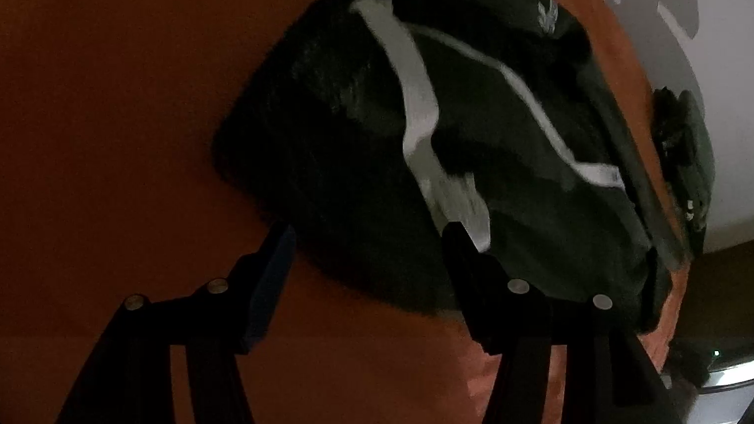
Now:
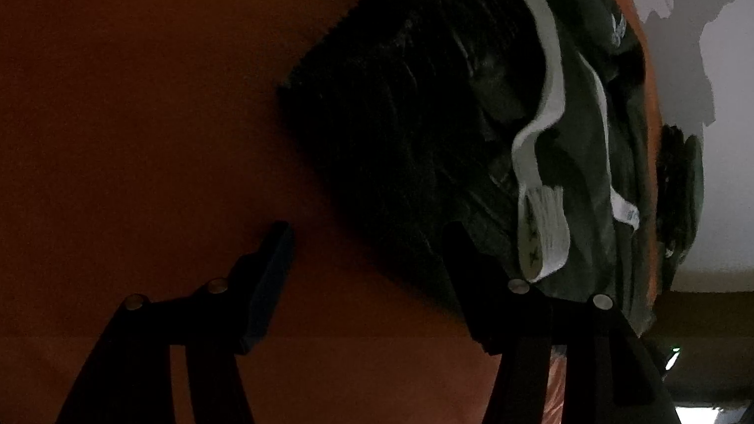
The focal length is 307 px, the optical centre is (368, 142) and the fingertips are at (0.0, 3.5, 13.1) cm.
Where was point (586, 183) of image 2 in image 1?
[522, 163]
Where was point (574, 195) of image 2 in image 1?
[506, 178]
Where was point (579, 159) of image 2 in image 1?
[501, 145]
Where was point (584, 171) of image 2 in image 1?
[514, 153]
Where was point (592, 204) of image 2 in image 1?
[537, 181]
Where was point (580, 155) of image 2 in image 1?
[498, 141]
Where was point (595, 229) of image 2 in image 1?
[553, 203]
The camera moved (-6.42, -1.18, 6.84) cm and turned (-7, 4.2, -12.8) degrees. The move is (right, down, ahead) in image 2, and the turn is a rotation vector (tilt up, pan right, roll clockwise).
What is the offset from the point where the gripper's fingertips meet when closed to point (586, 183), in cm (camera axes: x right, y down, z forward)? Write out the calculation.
Same point in image 1: (522, 163)
Lens distortion: too large to triangulate
Estimated depth ≈ 21.2 cm
Right of the camera ≈ 18.6 cm
Down from the camera ≈ 3.5 cm
Offset = (right, down, depth) − fingertips = (18.6, 3.5, 21.2) − (0.0, 3.5, 13.1) = (18.6, 0.0, 8.1) cm
Between the fingers? no
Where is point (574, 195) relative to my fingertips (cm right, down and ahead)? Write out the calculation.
Same point in image 1: (506, 178)
Lens distortion: too large to triangulate
Estimated depth ≈ 20.2 cm
Right of the camera ≈ 16.4 cm
Down from the camera ≈ 4.2 cm
Offset = (right, down, depth) − fingertips = (16.4, 4.2, 20.2) − (0.0, 3.5, 13.1) = (16.4, 0.7, 7.1) cm
Between the fingers? no
